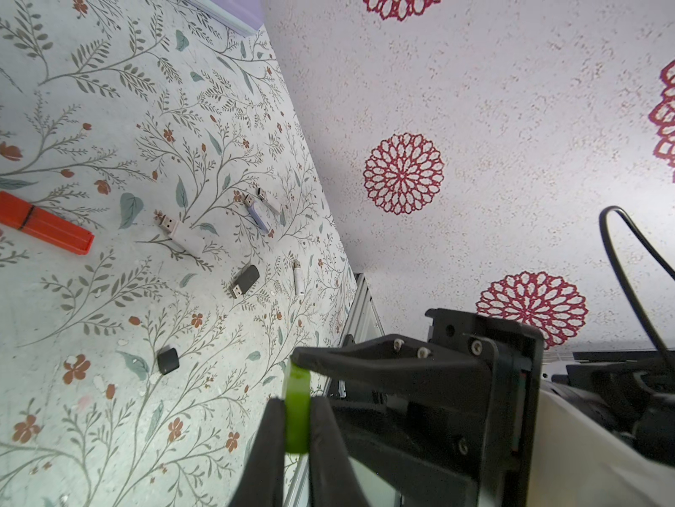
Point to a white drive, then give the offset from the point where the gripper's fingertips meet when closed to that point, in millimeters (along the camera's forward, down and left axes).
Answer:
(182, 233), offset (174, -68, 146)

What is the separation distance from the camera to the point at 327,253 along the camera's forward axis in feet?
1.98

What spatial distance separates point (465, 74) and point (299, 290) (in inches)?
19.52

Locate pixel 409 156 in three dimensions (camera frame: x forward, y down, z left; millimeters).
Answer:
(656, -204, -156)

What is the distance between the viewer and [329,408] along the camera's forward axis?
8.2 centimetres

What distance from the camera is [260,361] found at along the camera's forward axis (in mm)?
346

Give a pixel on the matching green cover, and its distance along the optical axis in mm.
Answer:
(298,411), 86 mm

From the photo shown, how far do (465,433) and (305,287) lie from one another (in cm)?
37.3

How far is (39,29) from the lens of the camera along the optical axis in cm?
18.2

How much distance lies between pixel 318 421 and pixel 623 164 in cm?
75.6

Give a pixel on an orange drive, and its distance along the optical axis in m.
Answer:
(39, 222), 0.162 m

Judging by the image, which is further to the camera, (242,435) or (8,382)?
(242,435)

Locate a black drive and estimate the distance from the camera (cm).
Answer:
[245, 282], 34.3 cm

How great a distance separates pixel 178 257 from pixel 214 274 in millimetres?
48

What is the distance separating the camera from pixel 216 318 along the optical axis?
0.966 feet

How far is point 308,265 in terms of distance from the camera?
517 millimetres

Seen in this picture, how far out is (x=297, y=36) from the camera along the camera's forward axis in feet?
1.96

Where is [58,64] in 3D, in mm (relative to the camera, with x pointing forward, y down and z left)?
(191, -136, 213)

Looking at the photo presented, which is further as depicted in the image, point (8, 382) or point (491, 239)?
point (491, 239)

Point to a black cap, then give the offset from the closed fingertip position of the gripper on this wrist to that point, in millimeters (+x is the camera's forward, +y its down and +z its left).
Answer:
(168, 361), offset (136, 38, 135)

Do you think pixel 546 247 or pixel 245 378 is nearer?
pixel 245 378

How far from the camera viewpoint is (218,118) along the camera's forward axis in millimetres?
360
